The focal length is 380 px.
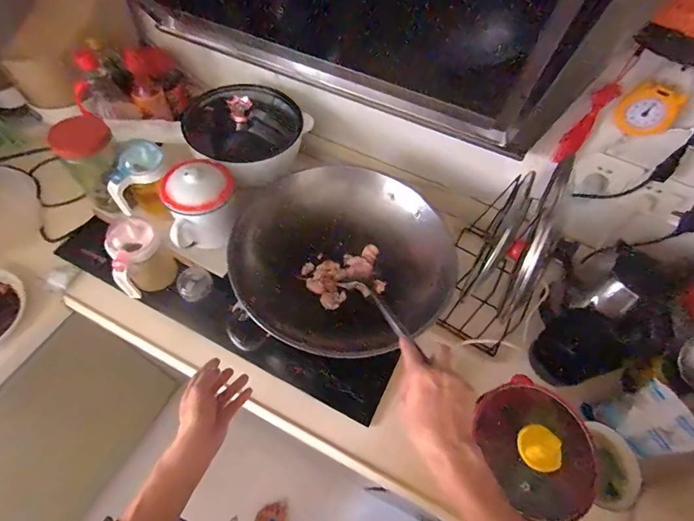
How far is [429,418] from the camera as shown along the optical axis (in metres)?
0.382

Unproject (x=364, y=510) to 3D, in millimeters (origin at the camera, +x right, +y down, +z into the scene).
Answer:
(53, 758, 1136)

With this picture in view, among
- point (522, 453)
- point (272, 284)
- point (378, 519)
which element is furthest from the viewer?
point (378, 519)

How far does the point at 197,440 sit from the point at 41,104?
850 millimetres

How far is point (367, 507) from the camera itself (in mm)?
1143

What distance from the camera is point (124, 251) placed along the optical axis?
60.5cm

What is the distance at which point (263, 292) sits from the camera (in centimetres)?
63.4

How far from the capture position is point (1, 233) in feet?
2.401

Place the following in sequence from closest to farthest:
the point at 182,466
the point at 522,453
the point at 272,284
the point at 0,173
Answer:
1. the point at 182,466
2. the point at 522,453
3. the point at 272,284
4. the point at 0,173

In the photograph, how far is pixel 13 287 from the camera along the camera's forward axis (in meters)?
0.677

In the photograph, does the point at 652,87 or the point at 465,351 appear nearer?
the point at 652,87

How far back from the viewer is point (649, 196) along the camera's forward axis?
0.629 metres

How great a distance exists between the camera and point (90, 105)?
77.9 centimetres

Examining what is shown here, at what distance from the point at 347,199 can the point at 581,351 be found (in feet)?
1.644

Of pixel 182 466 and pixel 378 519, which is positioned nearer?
pixel 182 466

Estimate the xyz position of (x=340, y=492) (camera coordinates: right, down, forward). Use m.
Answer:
(-0.019, 0.706, 1.142)

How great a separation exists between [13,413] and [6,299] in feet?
0.657

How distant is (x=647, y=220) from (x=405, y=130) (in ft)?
1.578

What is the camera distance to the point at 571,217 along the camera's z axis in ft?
2.342

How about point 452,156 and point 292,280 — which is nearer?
point 292,280

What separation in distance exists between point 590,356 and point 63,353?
37.78 inches

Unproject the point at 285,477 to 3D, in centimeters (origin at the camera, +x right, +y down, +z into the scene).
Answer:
(-18.1, 64.2, 111.1)

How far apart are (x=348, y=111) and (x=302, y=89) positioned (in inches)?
4.65
